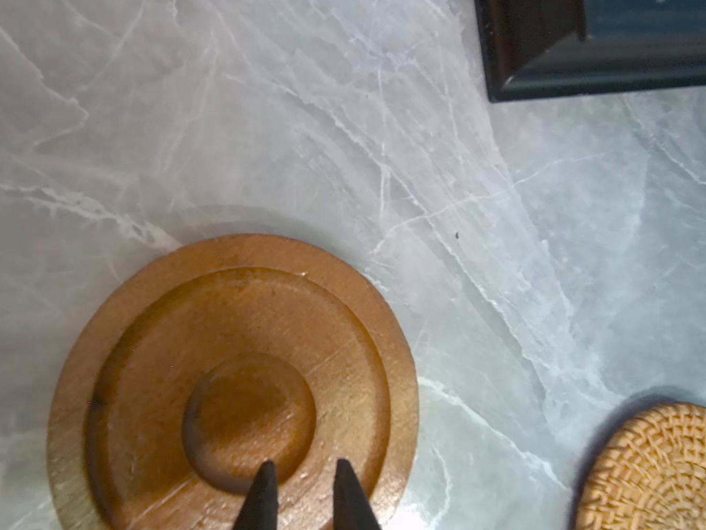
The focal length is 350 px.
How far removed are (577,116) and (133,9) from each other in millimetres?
172

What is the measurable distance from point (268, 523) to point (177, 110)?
0.358 ft

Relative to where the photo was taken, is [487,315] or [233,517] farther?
[487,315]

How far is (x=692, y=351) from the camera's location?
18.7 cm

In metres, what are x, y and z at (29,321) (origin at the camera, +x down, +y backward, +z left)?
(0.015, -0.090, 0.093)

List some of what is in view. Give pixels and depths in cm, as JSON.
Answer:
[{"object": "wooden coaster", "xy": [231, 412], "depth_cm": 10.6}]

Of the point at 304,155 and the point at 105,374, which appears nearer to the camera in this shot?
the point at 105,374

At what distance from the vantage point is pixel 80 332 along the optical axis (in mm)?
86

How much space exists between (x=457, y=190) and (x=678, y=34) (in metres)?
0.081

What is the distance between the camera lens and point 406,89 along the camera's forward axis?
0.447ft

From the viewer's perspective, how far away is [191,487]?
0.320 ft

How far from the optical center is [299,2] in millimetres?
123

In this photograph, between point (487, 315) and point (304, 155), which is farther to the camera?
point (487, 315)

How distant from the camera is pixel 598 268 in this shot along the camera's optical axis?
167mm

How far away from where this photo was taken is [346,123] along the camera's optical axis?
0.418ft

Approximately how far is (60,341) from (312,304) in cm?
7.5

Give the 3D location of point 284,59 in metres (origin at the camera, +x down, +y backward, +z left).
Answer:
(-0.065, -0.120, 0.024)

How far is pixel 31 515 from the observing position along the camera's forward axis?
0.088 metres
